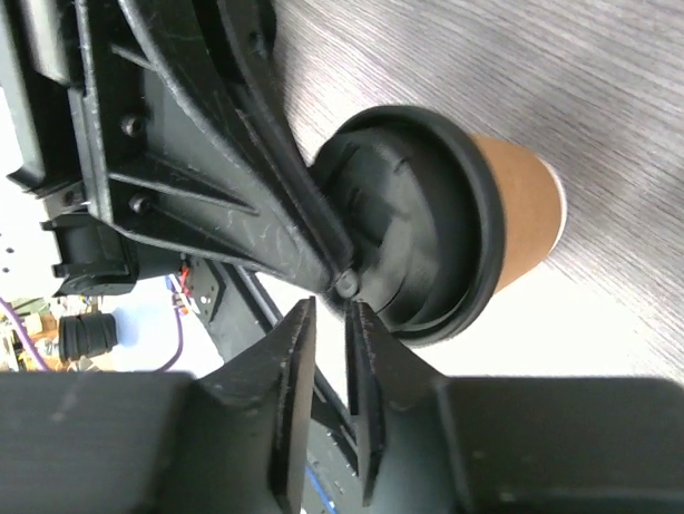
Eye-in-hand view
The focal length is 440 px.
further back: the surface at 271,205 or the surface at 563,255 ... The surface at 563,255.
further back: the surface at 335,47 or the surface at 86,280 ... The surface at 86,280.
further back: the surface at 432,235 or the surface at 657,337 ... The surface at 657,337.
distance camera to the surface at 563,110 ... 19 centimeters.
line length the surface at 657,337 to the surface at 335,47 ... 25 centimeters.
